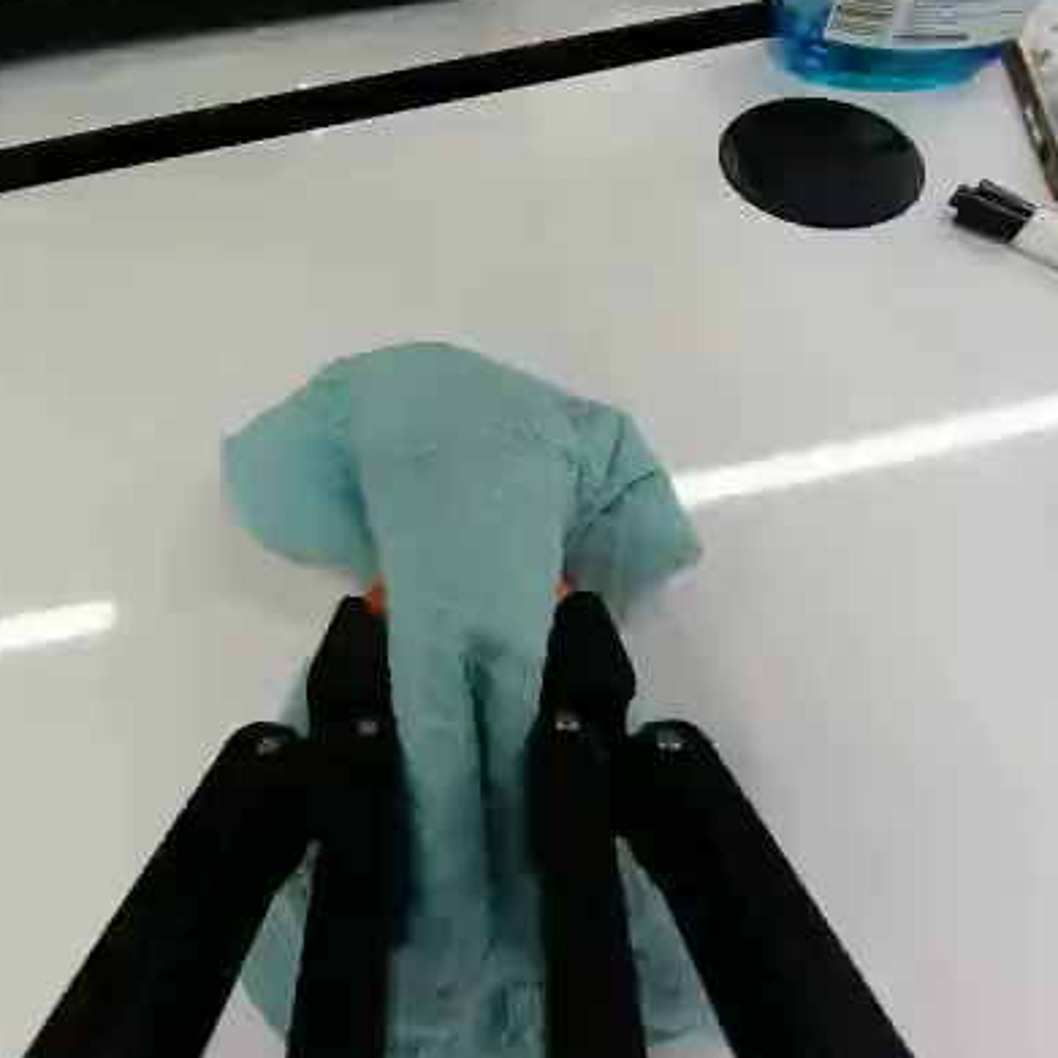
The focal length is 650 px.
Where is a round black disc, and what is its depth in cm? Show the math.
Location: (812, 161)
Endpoints: (722, 162), (923, 162)
Size in pixels = 923 − 722 = 201 px
True size ≈ 8.9 cm
Distance from the camera = focal length × true size ÷ size in pixels = 650 × 8.9 ÷ 201 = 28.8 cm
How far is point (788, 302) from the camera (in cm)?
25.8
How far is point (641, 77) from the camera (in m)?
0.329
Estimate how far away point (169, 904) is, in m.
0.095
